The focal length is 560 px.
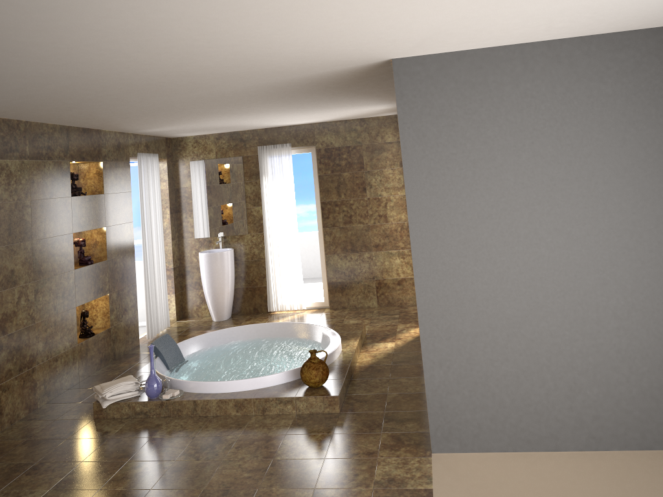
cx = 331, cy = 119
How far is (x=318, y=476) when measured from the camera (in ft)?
10.9

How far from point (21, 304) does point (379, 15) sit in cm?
410

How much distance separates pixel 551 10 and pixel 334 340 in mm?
3802

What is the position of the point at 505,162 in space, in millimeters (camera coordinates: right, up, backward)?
(1107, -268, -3551)

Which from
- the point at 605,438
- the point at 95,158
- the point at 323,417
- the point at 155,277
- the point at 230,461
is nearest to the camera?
the point at 605,438

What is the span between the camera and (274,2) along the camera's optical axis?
2.32 m

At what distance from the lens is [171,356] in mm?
5439

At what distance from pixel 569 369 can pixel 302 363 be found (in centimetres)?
255

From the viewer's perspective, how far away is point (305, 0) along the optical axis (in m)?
2.34

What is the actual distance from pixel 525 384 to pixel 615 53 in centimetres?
212

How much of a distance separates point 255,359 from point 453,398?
8.09 ft

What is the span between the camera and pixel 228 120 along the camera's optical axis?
640 cm

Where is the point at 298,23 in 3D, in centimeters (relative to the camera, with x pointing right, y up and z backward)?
(-16, 46, -267)

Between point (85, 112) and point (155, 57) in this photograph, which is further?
point (85, 112)

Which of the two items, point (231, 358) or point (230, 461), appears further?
point (231, 358)

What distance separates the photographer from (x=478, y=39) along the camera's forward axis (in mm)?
3380

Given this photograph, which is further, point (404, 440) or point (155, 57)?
point (404, 440)

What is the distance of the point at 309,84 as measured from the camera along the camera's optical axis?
445 cm

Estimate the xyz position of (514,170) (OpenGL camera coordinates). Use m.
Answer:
(1.16, -0.32, -3.54)

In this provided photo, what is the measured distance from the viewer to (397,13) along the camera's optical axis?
104 inches

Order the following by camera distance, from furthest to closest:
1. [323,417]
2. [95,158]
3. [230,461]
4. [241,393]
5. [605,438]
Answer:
[95,158] > [241,393] > [323,417] > [230,461] > [605,438]

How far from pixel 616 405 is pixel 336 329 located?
3195mm

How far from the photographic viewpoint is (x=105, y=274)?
6.01 m
